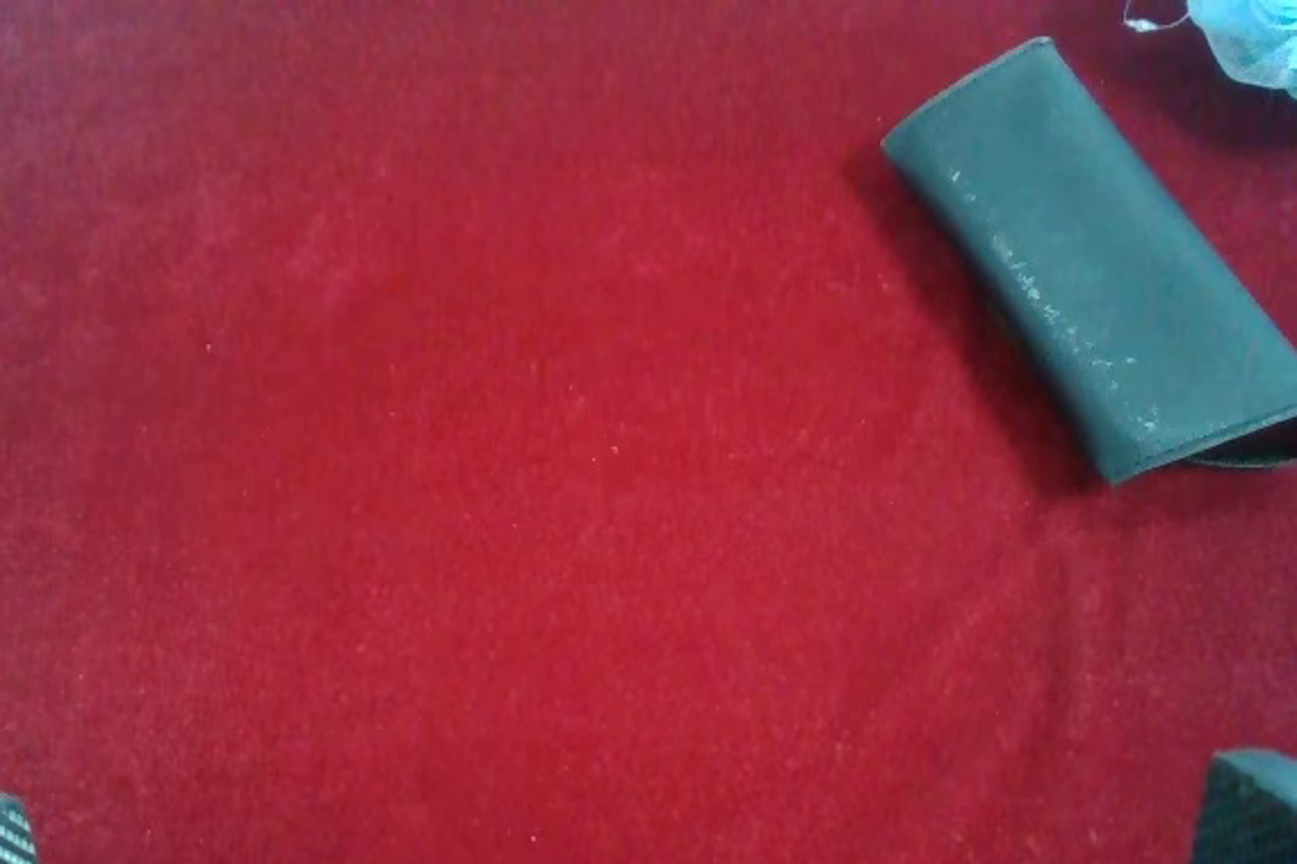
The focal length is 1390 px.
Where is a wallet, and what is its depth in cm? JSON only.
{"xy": [1092, 258], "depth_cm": 44.5}
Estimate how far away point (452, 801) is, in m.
0.381
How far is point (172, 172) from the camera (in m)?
0.516
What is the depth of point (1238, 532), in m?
0.428
